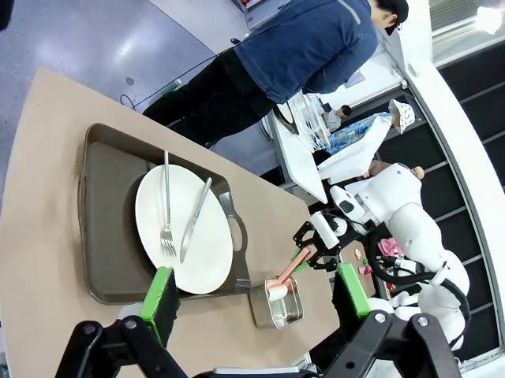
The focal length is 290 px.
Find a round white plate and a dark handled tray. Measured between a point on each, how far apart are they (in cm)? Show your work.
Round white plate: pixel (203, 271), depth ≈ 52.4 cm
Dark handled tray: pixel (120, 271), depth ≈ 38.3 cm
Difference across the image ≈ 10.9 cm
Depth difference = 52.4 - 38.3 = 14.1 cm
Total distance = √(difference across the image² + depth difference²) = √(10.9² + 14.1²) = 17.8 cm
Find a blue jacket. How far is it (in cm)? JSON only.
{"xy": [309, 49], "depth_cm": 96.6}
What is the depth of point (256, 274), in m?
0.711
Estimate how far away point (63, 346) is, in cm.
25.8
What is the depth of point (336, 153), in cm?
221.5
